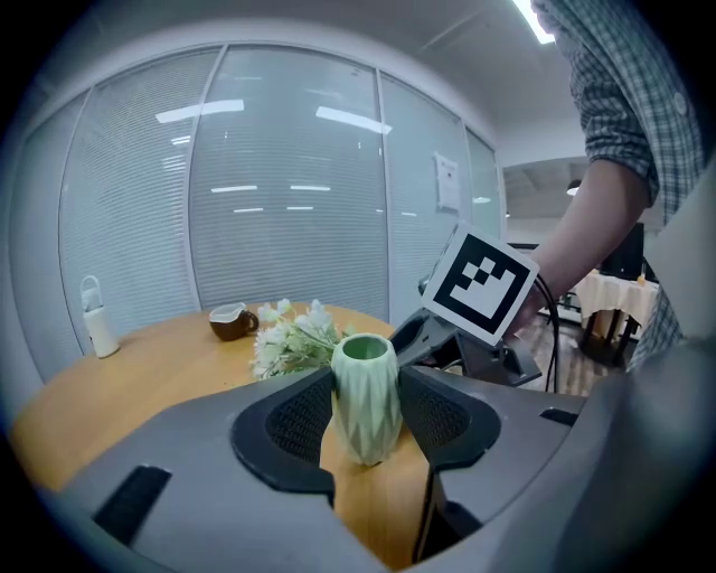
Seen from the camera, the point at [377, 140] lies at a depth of 88.9 centimeters.
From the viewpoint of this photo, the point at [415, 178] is 107.3 centimeters away.
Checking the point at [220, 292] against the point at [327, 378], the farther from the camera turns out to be the point at [220, 292].
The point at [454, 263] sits 10.2 centimeters from the camera.
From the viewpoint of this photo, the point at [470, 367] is 10.3 centimeters away.
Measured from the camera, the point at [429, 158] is 110.3 centimeters away.
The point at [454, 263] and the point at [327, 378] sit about 10.6 centimeters from each other.
